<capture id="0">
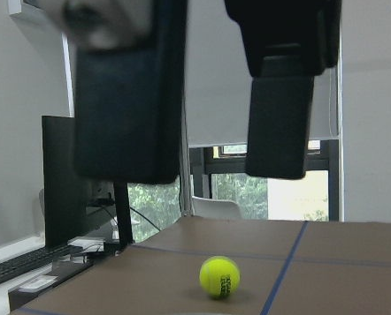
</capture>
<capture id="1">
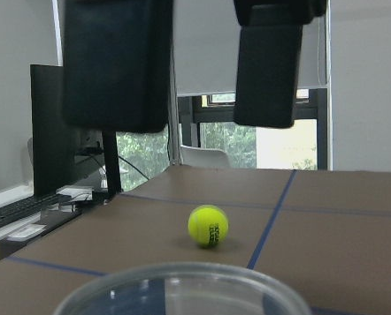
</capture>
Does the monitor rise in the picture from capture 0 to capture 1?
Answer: yes
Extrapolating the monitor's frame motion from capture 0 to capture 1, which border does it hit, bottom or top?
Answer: top
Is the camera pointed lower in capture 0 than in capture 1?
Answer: no
